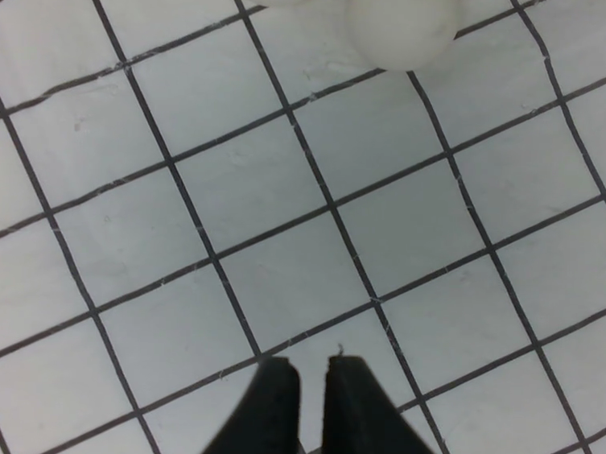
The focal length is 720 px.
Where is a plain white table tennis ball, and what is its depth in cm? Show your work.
Position in the image: (403, 0)
Endpoints: (347, 10), (459, 10)
Size in pixels = 459 - 347 = 112 px
Real size ~ 3.8 cm
Distance from the camera = focal length * real size / size in pixels = 720 * 3.8 / 112 = 24.4 cm
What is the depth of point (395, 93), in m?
0.269
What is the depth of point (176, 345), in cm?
26.0
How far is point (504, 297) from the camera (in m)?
0.268
